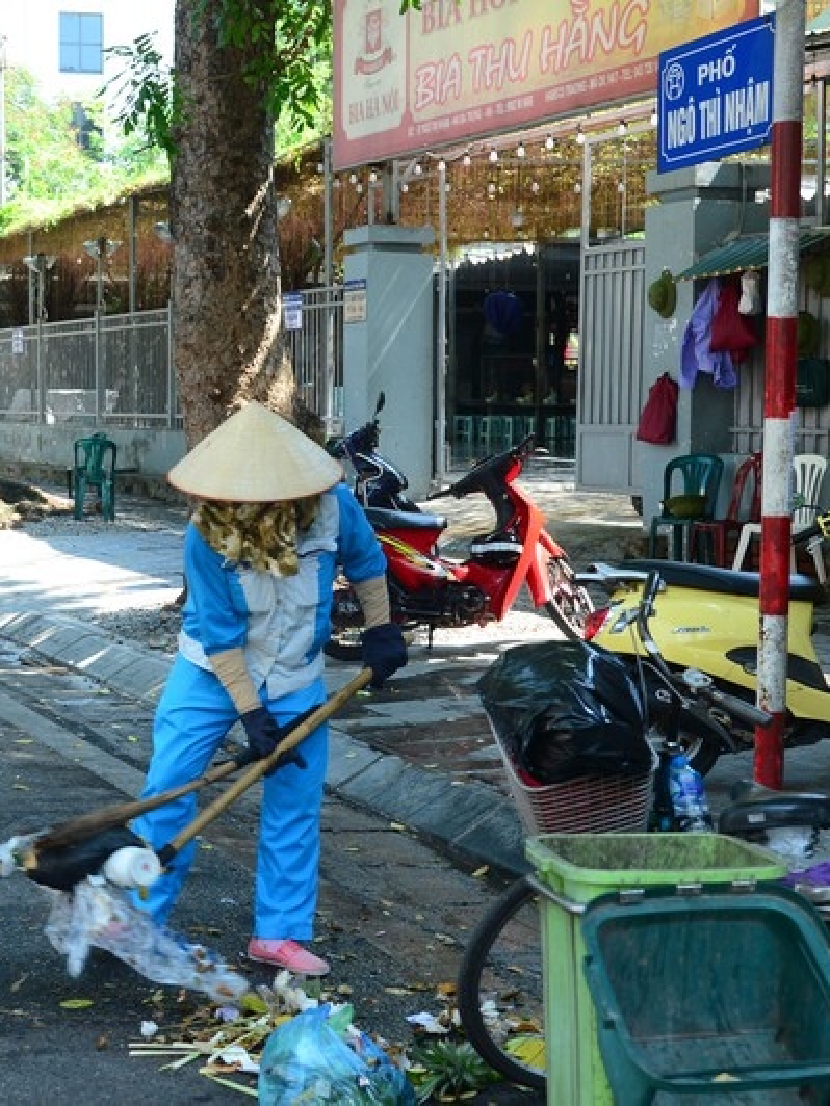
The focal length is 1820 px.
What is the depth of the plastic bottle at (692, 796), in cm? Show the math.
Edge pixels: (678, 752), (695, 831)
True size ≈ 21.2 cm
Apparent size = √((695 - 678)² + (831 - 752)²) = 81 px
Depth = focal length · true size / apparent size = 1820 · 21.2 / 81 = 476.3 cm
